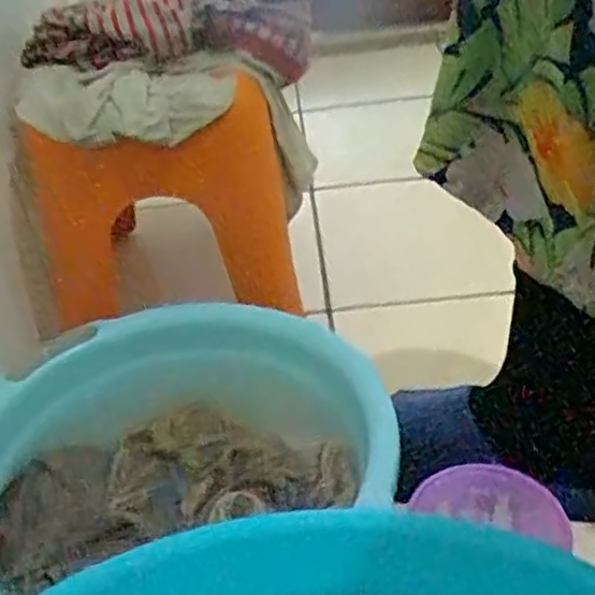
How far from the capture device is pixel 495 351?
812 millimetres

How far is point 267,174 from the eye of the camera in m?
0.761

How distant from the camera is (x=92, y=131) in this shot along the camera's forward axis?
60.0 centimetres

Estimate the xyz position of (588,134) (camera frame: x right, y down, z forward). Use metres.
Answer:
(0.175, -0.098, 0.456)

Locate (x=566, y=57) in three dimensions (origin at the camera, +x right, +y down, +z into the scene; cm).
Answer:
(15.5, -13.8, 43.3)

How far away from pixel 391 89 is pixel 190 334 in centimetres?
90.6

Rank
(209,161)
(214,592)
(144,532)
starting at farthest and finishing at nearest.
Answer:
1. (209,161)
2. (144,532)
3. (214,592)

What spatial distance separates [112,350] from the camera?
0.659m

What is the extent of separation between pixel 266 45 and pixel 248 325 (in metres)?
0.247

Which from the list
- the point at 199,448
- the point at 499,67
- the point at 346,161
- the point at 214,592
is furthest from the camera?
the point at 346,161

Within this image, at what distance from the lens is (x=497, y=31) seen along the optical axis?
1.519 feet

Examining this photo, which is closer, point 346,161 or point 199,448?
point 199,448

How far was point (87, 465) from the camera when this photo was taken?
0.590 m

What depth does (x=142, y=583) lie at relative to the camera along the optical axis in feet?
1.351

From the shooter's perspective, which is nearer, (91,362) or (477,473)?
(477,473)

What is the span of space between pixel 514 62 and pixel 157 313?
0.368 m

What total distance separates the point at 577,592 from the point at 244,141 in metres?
0.465

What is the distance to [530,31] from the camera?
1.460 ft

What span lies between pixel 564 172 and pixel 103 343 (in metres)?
0.403

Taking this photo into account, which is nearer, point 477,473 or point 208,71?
point 477,473

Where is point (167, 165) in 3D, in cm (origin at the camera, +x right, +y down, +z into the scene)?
(-11.4, -11.5, 65.8)

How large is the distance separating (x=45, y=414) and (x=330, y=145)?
2.917 feet

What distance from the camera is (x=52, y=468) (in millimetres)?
586
